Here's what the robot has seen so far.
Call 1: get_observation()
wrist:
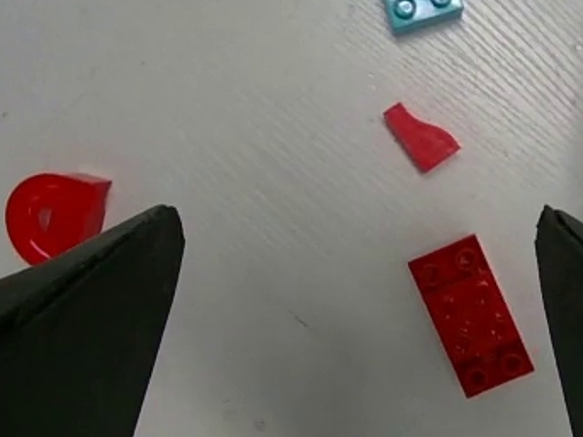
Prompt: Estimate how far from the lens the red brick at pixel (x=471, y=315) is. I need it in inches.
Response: 11.1 inches

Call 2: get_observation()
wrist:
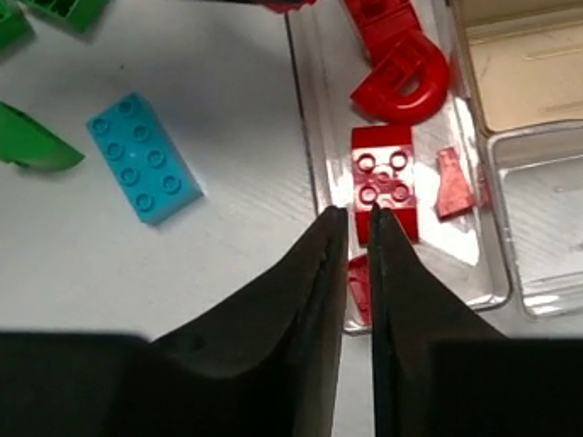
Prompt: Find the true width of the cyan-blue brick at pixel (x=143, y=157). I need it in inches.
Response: 1.3 inches

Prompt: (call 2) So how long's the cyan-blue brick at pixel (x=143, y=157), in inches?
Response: 2.6 inches

